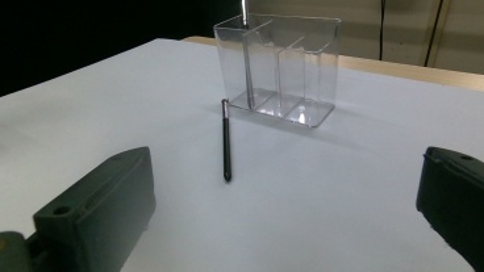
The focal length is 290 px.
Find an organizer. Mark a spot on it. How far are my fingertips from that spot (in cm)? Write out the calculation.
Where the fingertips would meet: pixel (282, 155), depth: about 11.2 cm
Organizer: pixel (278, 54), depth: about 28.4 cm
Forward = object depth - fingertip depth = 28.4 - 11.2 = 17.2 cm
Right of the fingertips: about 0.9 cm
Down from the fingertips: about -9.0 cm
Distance = sqrt(forward^2 + right^2 + down^2) = sqrt(17.2^2 + 0.9^2 + (-9.0)^2) = 19.4 cm
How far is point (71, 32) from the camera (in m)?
0.768
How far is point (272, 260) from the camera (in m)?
0.191
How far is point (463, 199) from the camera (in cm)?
7.1
